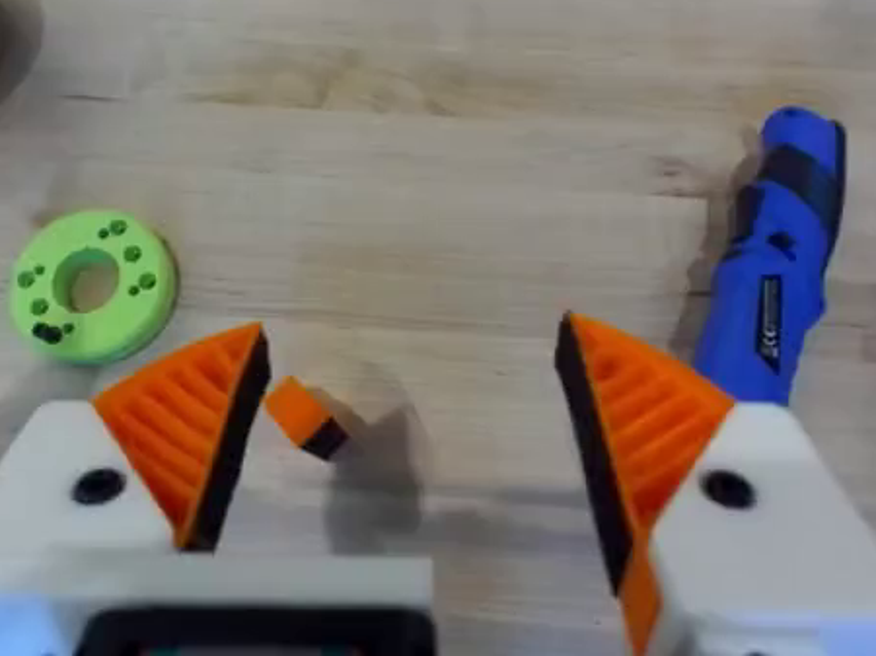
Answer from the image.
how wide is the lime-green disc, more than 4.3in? no
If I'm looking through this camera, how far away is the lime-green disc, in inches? 15.9
